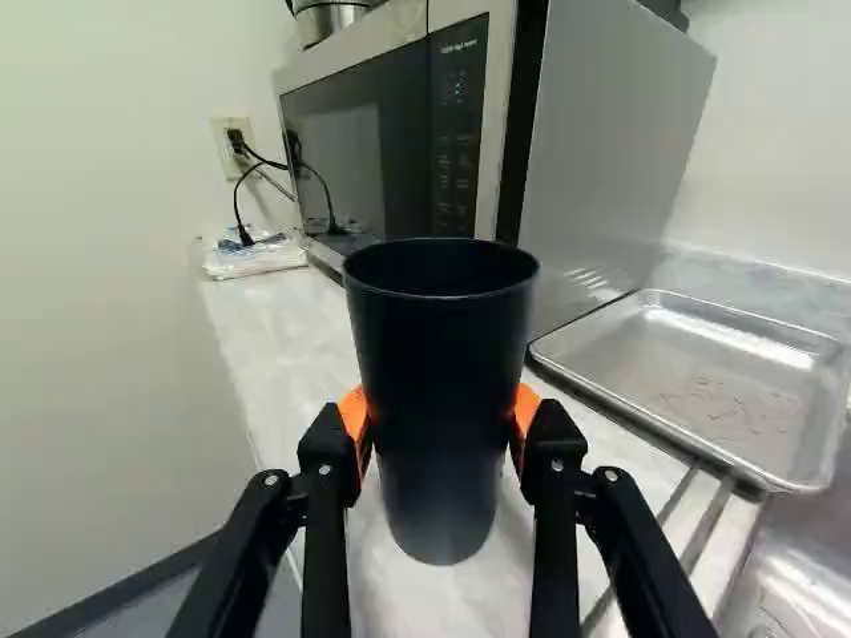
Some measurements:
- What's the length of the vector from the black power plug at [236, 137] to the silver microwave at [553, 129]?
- 674 millimeters
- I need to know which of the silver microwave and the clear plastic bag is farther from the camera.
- The clear plastic bag
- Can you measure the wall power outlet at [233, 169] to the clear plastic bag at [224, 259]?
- 211 millimeters
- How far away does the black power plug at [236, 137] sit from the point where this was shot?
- 630 millimeters
